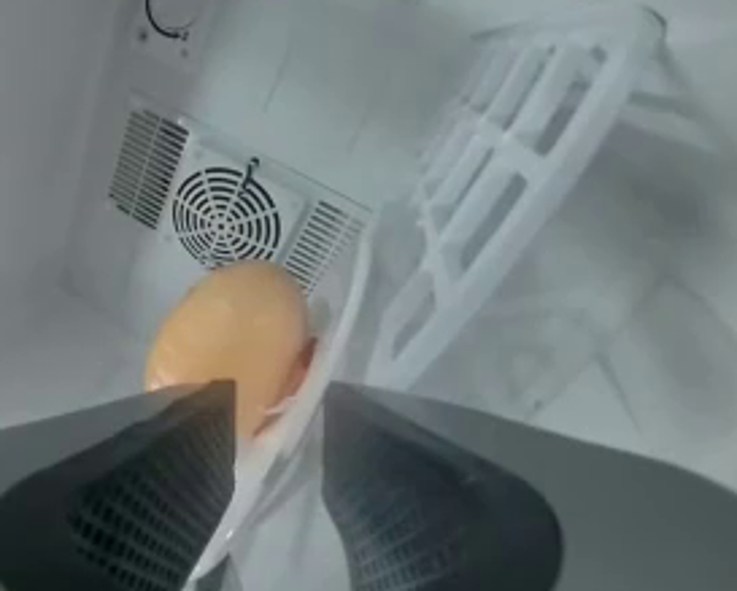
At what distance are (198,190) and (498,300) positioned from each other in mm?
222

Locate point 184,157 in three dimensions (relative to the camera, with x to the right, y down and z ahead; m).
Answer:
(-0.124, -0.090, 0.247)

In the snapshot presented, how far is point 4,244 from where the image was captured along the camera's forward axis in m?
0.22

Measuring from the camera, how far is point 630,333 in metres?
0.25

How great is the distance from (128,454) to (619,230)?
289 mm

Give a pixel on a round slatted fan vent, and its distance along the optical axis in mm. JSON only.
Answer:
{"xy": [225, 209], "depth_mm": 262}

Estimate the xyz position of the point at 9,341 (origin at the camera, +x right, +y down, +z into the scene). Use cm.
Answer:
(-29.2, 5.8, 27.0)

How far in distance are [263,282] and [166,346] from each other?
0.05 m

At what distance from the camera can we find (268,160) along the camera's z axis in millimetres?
245

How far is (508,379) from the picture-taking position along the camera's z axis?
1.062 ft

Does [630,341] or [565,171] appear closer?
[565,171]

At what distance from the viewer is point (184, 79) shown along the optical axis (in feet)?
0.71

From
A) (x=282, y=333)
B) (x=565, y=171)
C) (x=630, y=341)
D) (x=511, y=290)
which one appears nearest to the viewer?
(x=565, y=171)

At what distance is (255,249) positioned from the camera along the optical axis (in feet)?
0.91

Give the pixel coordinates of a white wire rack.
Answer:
(527,149)

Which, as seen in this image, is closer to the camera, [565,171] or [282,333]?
[565,171]

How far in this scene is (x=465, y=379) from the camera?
0.33 m

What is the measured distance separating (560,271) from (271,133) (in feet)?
0.70

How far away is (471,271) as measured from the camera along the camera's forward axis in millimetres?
93
